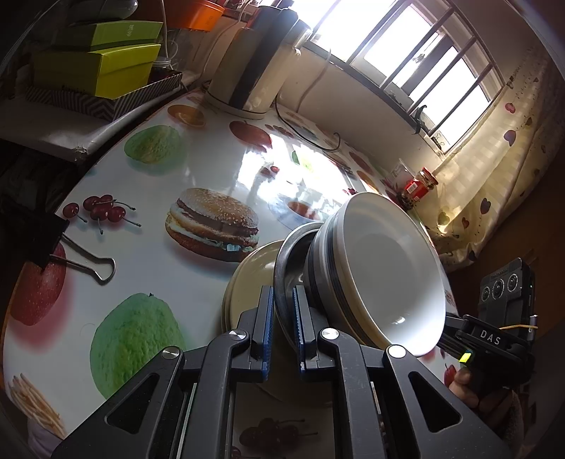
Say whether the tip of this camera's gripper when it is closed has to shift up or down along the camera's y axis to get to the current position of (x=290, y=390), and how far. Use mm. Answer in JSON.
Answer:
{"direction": "down", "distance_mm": 68}

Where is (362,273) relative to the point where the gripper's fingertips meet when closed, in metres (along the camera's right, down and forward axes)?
(0.058, -0.009, 0.013)

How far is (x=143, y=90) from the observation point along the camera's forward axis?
9.18 inches

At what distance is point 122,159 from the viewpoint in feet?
0.603

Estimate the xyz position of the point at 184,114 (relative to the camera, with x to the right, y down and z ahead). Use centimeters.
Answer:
(-15.6, -19.9, 28.7)

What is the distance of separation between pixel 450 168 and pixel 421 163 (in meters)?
0.136

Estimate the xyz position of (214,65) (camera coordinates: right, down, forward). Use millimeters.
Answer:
(-184, -480, 444)

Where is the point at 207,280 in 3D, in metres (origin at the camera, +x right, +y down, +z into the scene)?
(-0.060, 0.036, 0.168)

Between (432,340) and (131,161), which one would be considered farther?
(131,161)

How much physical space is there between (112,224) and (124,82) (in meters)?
0.272

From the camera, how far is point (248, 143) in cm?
32.2

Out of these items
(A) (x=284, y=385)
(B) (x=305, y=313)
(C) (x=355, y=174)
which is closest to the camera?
(B) (x=305, y=313)

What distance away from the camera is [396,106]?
546 millimetres

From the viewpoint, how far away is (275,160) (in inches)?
12.96

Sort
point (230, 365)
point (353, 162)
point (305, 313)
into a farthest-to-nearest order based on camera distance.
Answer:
point (353, 162) > point (305, 313) > point (230, 365)

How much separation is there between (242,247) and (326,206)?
172 mm

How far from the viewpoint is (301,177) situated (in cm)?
33.7

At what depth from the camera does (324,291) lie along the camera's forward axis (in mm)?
98

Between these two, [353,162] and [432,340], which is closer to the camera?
[432,340]

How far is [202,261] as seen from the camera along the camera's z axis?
6.92 inches

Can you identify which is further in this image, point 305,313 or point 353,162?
point 353,162

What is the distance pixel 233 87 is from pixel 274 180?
0.692 ft

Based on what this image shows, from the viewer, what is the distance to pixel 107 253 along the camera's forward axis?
13.2 centimetres

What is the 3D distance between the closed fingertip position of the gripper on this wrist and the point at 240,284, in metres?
0.032

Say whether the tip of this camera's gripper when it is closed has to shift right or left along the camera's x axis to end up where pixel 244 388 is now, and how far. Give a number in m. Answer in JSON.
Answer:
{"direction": "left", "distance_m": 0.027}

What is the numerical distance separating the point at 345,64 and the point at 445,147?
558mm

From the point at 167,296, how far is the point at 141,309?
0.024 m
